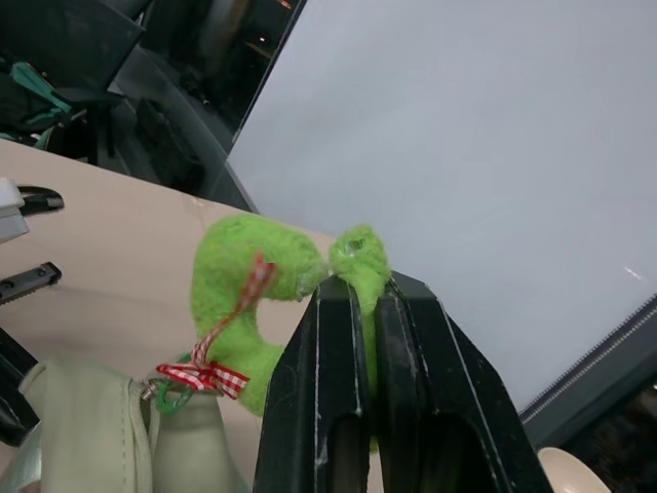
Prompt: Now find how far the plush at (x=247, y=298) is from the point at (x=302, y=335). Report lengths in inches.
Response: 1.7 inches.

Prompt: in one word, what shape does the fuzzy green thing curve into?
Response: arch

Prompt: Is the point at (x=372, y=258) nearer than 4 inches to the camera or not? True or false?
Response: True.

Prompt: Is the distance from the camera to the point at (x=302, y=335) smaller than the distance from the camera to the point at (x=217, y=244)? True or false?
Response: True.

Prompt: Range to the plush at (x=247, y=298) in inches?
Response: 4.4 inches.

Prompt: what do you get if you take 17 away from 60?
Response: 43

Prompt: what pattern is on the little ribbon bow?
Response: red and white gingham check

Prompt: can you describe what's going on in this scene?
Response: a black gripper is reaching over a pale tabletop and has part of a fuzzy green item between its fingers. there's a pale bag-like item at the lower left, and a big plain whitish panel behind the table. the background past the table edge is mostly dark.

